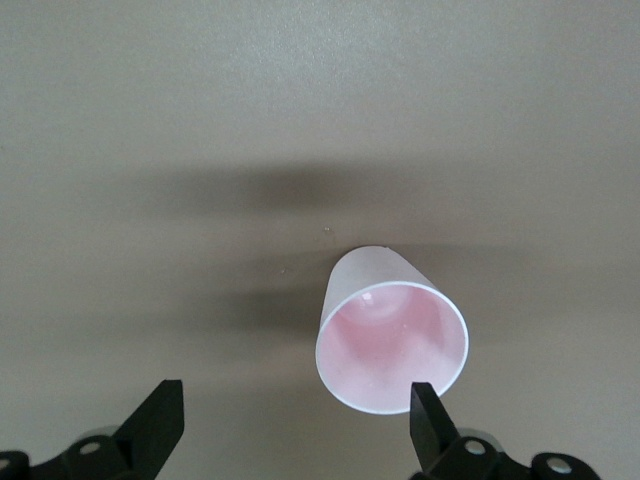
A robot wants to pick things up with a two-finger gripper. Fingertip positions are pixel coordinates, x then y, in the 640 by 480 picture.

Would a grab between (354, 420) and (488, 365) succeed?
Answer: No

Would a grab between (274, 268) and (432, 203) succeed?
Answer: No

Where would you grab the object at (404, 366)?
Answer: [[308, 309], [435, 267]]

